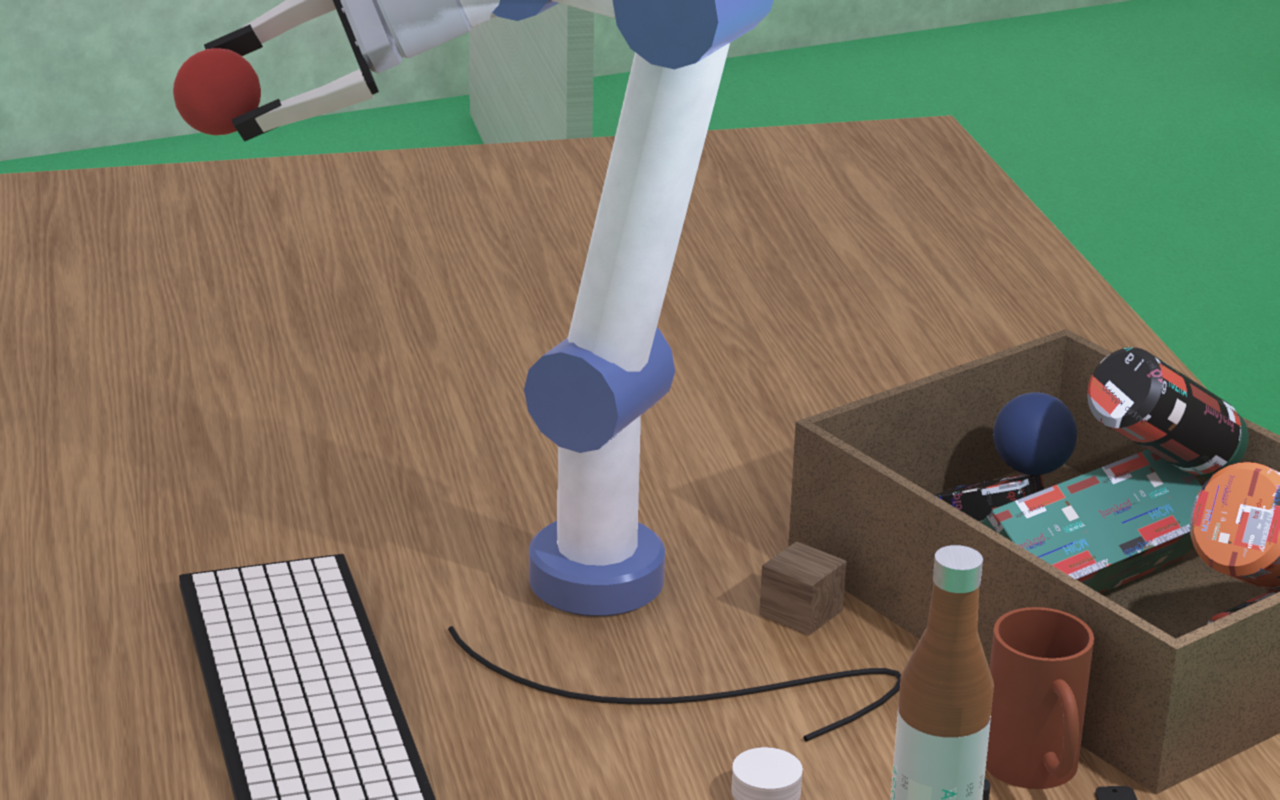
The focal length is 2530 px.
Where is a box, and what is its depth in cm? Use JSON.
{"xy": [1106, 521], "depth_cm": 194.8}
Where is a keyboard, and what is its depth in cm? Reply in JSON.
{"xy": [300, 684], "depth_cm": 183.6}
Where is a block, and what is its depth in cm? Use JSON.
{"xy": [802, 588], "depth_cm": 192.2}
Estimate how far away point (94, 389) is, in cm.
227.4
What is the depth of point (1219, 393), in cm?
372.0
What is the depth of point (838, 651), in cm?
191.8
